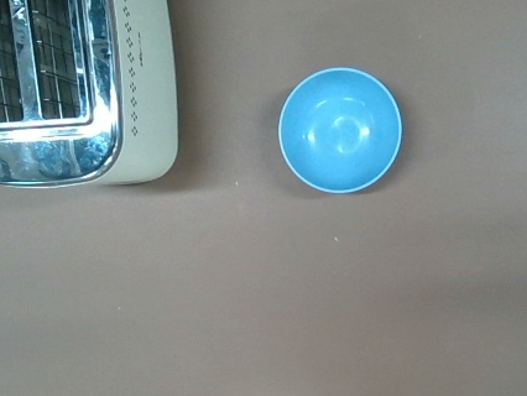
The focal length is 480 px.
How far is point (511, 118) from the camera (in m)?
0.568
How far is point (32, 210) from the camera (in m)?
0.610
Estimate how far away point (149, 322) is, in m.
0.626
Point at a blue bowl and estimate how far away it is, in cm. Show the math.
Location: (339, 129)
Opposite edges: (340, 68), (340, 192)
Size in the image = 192 - 68 = 124 px
Real size ~ 13.6 cm
Depth = focal length * real size / size in the image = 480 * 13.6 / 124 = 52.6 cm
